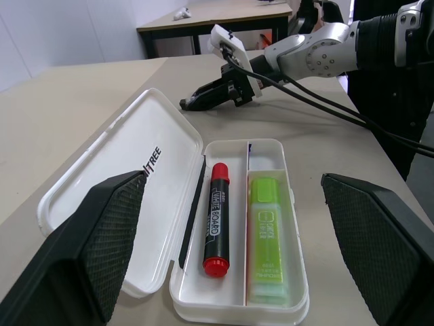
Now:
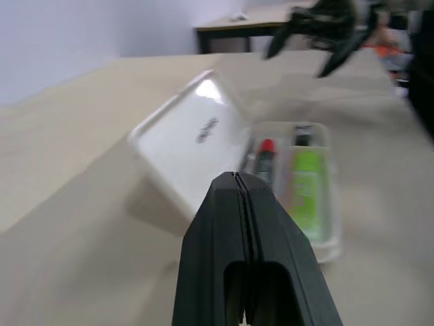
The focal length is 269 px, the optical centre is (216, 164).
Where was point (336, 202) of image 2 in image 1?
[299, 240]
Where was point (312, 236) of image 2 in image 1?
[278, 293]
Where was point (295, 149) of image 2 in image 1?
[250, 174]
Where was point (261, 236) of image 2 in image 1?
on the gripper
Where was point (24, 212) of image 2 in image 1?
out of view
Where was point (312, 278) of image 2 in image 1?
on the gripper
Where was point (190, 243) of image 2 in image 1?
on the gripper
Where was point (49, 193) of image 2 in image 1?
out of view
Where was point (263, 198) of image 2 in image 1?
on the gripper
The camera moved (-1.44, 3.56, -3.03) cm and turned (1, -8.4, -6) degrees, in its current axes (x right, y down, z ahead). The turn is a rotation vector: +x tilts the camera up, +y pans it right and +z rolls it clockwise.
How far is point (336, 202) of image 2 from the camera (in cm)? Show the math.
In image 1: (299, 240)
Lens distortion: small
Corrected for the turn = (299, 240) rotated by (-1, 8.4, 6) degrees = (336, 261)
Disparity in y = 261 - 202 = 59 px
Pixels from centre = 261 - 164 = 97 px
Depth = (focal length * move down - pixels from centre * move ahead) / disparity = (269 * 3.56 - 97 * (-3.03)) / 59 = (957.64 - (-293.91)) / 59 = 1251.55 / 59 = 21.2 cm
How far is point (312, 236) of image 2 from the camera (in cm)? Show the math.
In image 1: (278, 293)
Lens distortion: small
Corrected for the turn = (278, 293) rotated by (-1, 8.4, 6) degrees = (307, 313)
Disparity in y = 313 - 236 = 77 px
Pixels from centre = 313 - 164 = 149 px
Depth = (focal length * move down - pixels from centre * move ahead) / disparity = (269 * 3.56 - 149 * (-3.03)) / 77 = (957.64 - (-451.47)) / 77 = 1409.11 / 77 = 18.3 cm
